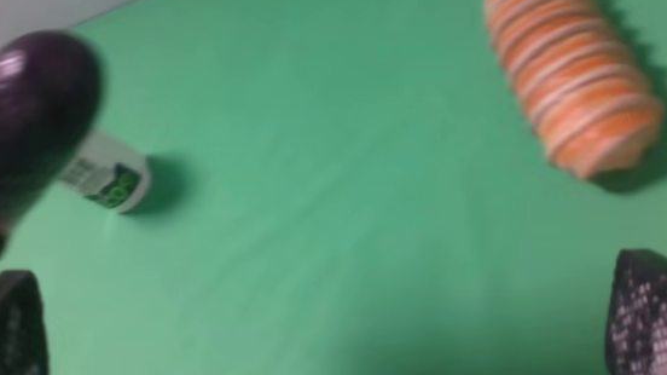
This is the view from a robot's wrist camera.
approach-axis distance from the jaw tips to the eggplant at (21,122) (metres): 0.117
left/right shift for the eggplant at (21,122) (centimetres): left by 9.3
